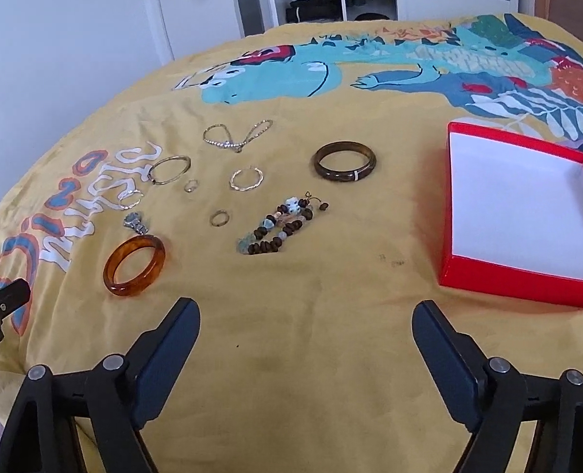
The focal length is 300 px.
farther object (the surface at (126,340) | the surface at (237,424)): the surface at (126,340)
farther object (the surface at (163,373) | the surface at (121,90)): the surface at (121,90)
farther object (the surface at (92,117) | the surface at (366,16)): the surface at (366,16)
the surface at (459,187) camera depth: 27.7 centimeters
